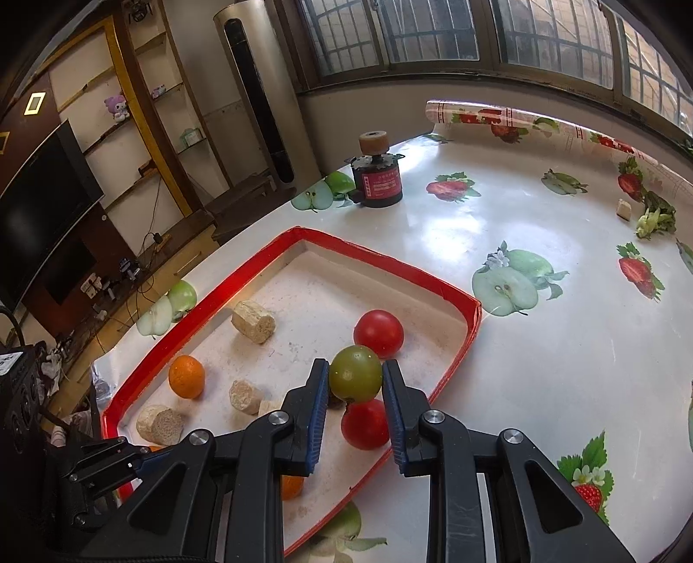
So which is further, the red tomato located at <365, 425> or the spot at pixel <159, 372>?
spot at pixel <159, 372>

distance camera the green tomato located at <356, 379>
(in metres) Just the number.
0.110

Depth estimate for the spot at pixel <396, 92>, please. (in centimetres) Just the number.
113.0

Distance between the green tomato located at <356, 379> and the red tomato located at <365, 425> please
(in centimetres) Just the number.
3.6

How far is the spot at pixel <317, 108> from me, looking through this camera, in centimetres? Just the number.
154.9

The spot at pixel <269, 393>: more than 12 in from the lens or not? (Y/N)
N

